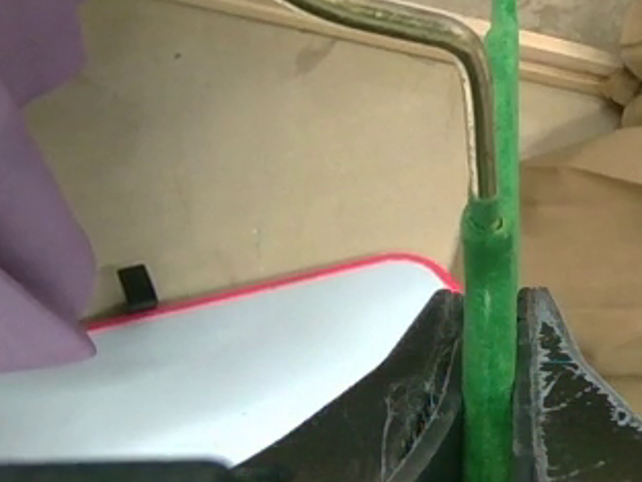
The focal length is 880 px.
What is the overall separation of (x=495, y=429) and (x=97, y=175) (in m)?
0.431

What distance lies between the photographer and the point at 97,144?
1.651 ft

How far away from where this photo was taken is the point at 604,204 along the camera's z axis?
0.481 m

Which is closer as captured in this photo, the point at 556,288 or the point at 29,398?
the point at 29,398

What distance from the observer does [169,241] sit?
49.4 cm

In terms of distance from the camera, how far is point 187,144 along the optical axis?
514 millimetres

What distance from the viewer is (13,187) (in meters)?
0.280

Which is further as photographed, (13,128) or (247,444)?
(247,444)

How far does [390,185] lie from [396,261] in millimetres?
54

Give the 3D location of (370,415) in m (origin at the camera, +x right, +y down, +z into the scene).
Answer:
(0.005, 0.017, 0.091)

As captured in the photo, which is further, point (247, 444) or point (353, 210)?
point (353, 210)

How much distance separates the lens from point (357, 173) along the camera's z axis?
0.531m

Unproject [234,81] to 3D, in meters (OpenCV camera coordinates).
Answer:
(-0.048, -0.093, 0.532)

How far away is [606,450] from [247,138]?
0.457m

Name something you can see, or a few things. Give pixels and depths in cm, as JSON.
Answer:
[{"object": "green bar", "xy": [489, 273], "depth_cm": 10.4}]

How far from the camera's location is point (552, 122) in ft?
1.880

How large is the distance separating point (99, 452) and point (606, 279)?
0.836ft

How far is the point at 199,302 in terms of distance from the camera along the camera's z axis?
1.546 feet
